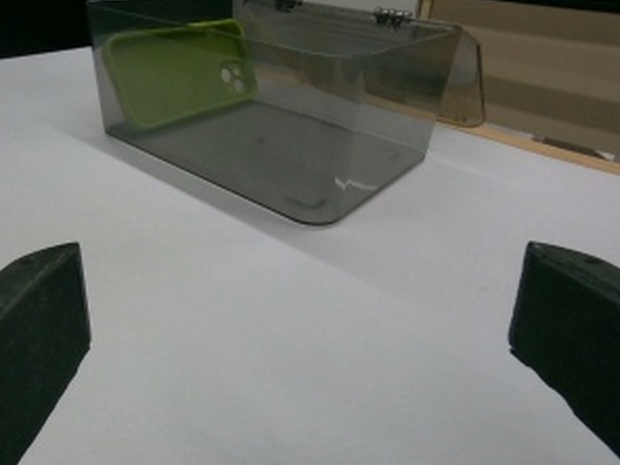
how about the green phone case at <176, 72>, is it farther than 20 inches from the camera nope
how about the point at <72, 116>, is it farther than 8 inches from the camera yep
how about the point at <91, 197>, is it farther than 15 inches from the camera nope
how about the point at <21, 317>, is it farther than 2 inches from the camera yep
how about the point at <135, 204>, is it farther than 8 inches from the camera yep
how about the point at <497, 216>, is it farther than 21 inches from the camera nope
